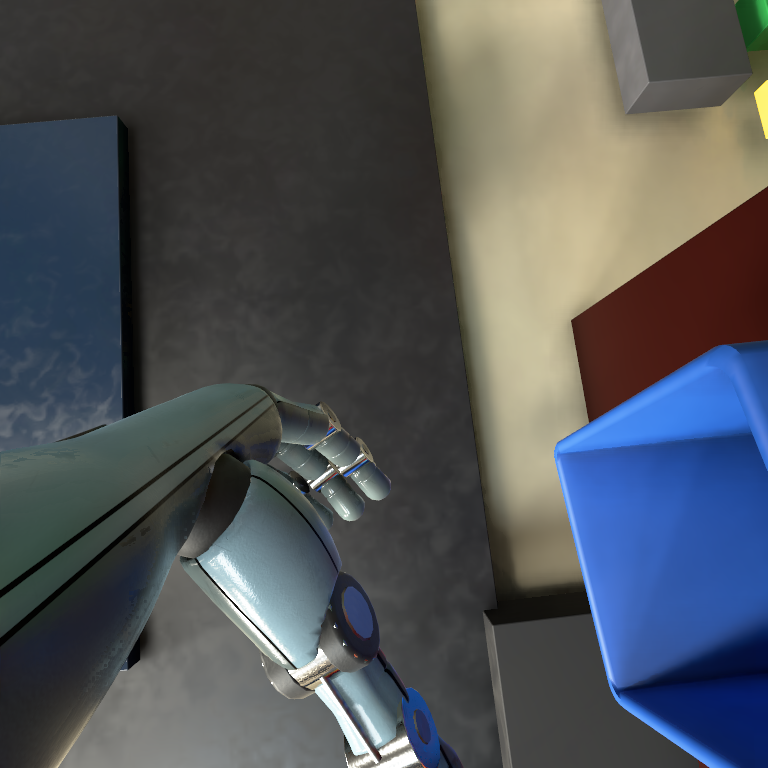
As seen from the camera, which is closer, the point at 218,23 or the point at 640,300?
the point at 640,300

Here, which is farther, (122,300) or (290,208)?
(290,208)

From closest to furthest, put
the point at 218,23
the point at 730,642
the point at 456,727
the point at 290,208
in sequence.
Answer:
the point at 730,642
the point at 456,727
the point at 290,208
the point at 218,23

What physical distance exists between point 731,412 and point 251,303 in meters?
0.519

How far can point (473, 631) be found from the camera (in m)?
0.531

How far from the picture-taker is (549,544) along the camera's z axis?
0.610m

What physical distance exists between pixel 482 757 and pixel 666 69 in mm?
920

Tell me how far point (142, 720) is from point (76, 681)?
626mm

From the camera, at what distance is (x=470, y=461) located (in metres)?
0.561

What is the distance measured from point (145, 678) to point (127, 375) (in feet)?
1.184

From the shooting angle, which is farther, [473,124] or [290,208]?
[473,124]

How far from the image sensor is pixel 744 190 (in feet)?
2.278

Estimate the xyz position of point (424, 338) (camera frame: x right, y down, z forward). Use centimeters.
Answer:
(5.4, -6.0, 58.5)

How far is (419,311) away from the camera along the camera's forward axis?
59.0cm

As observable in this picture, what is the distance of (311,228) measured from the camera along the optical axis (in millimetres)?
606

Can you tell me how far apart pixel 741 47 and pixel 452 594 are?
84.7 cm

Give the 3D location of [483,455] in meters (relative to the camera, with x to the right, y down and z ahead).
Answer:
(0.141, 0.101, 0.627)

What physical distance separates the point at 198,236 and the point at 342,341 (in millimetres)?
246

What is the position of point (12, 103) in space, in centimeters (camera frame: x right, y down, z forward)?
(-52.8, -39.9, 62.8)

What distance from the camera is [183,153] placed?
62.0cm

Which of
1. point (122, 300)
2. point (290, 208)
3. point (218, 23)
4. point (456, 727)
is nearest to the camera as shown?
point (456, 727)

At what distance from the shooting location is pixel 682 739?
0.204 meters

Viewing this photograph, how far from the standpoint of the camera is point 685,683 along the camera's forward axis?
26.4 centimetres
